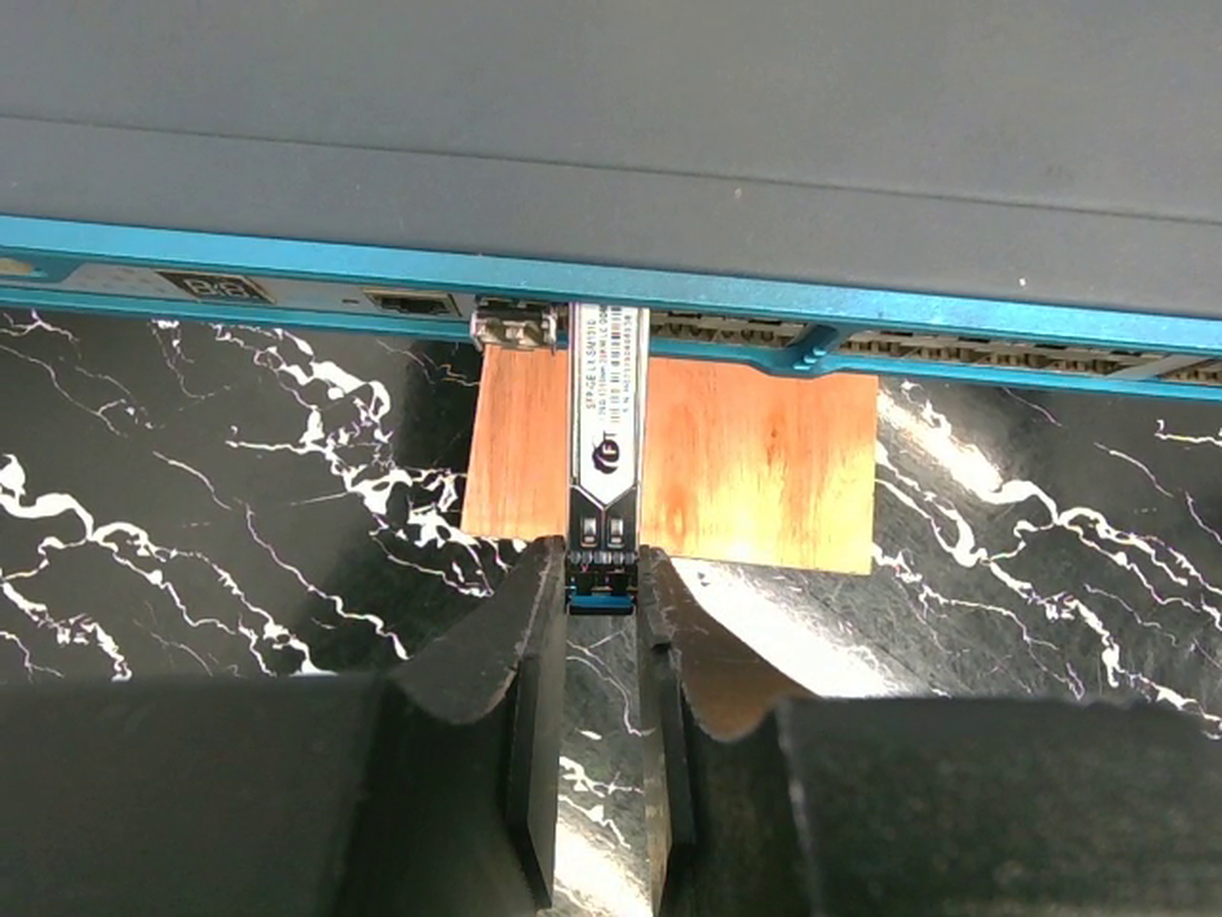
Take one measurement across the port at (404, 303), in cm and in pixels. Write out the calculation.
Physical span ≈ 1.6 cm
Edges: (373, 303), (453, 303)
Apparent span = 453 - 373 = 80 px
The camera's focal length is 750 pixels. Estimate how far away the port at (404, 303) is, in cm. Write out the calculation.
Depth = focal length × physical span / apparent span = 750 × 1.6 / 80 = 15.0 cm
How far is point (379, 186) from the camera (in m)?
0.113
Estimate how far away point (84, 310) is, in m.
0.150
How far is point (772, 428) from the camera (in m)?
0.412
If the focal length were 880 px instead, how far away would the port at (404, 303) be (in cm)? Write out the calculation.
Depth = focal length × physical span / apparent span = 880 × 1.6 / 80 = 17.6 cm
